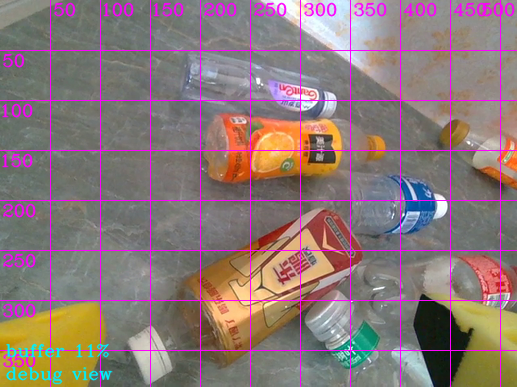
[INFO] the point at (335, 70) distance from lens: 48.9 cm
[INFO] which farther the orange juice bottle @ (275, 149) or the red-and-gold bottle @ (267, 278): the orange juice bottle
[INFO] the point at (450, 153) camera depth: 50.0 cm
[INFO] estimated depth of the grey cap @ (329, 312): 24.4 cm
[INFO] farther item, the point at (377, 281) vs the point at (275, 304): the point at (377, 281)
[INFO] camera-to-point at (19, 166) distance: 25.3 cm
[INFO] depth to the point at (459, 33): 43.6 cm
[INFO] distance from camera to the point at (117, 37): 35.6 cm
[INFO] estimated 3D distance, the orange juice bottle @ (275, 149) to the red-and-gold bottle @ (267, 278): 12.1 cm
